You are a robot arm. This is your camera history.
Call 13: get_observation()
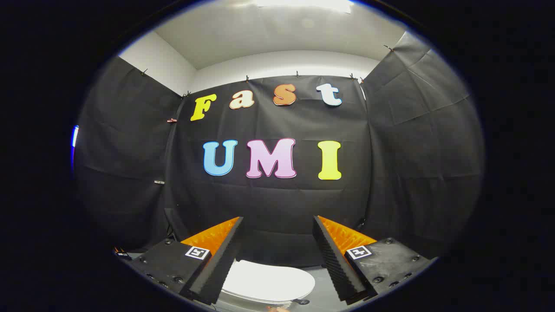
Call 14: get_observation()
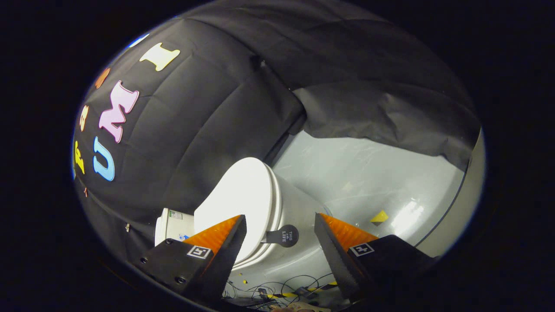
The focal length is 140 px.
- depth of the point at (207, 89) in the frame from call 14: 20.4 inches
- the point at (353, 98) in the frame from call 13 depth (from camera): 40.4 inches
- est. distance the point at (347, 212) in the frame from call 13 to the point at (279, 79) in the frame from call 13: 57.6 inches
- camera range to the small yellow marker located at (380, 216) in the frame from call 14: 15.1 inches
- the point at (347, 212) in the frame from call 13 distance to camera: 33.4 inches
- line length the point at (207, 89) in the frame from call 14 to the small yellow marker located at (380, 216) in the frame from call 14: 37.4 inches
